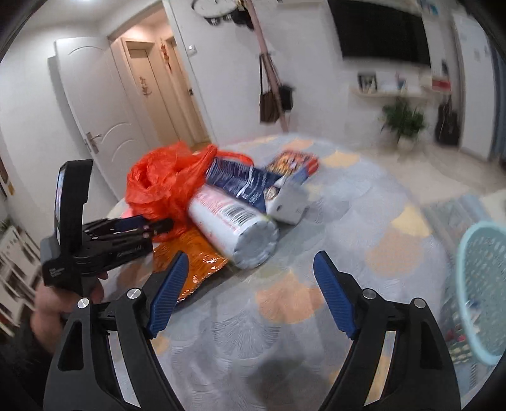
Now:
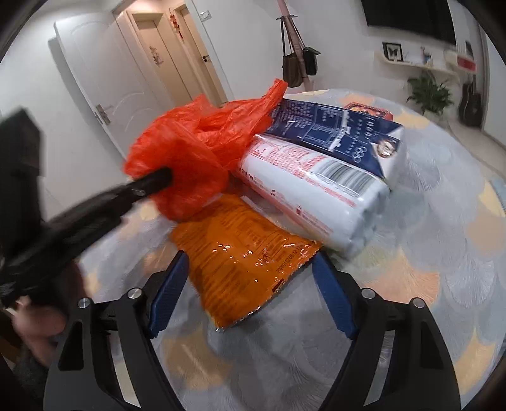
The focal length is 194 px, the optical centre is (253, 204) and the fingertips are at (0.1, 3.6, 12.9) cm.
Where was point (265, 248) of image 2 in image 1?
[194, 261]
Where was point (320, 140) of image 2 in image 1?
[233, 190]
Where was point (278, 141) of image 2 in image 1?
[211, 189]
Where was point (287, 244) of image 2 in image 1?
[208, 259]
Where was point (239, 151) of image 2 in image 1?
[183, 197]
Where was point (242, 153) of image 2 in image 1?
[188, 197]
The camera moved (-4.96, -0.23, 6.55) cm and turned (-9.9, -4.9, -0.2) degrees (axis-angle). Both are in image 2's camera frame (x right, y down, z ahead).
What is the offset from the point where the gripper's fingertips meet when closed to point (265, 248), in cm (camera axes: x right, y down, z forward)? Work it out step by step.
In image 1: (194, 261)
Lens distortion: too large to triangulate
Estimated depth: about 11.8 cm
Right of the camera = (x - centre x) * depth / focal length = (265 - 253) * 11.8 / 194 = 0.7 cm
Down from the camera = (y - centre y) * depth / focal length = (248 - 204) * 11.8 / 194 = 2.7 cm
From the fingertips = (right, down, depth) - fingertips = (0.7, 2.7, 11.8) - (0.1, 3.6, 12.9) = (0.6, -0.9, -1.1) cm
Between the fingers? maybe
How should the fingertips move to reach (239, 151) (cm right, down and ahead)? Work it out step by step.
In image 1: (183, 197)
Lens distortion: too large to triangulate
Estimated depth: about 15.0 cm
Right of the camera = (x - centre x) * depth / focal length = (239 - 253) * 15.0 / 194 = -1.1 cm
Down from the camera = (y - centre y) * depth / focal length = (151 - 204) * 15.0 / 194 = -4.1 cm
From the fingertips = (right, down, depth) - fingertips = (-1.1, -4.1, 15.0) - (0.1, 3.6, 12.9) = (-1.2, -7.7, 2.1) cm
Between the fingers? no
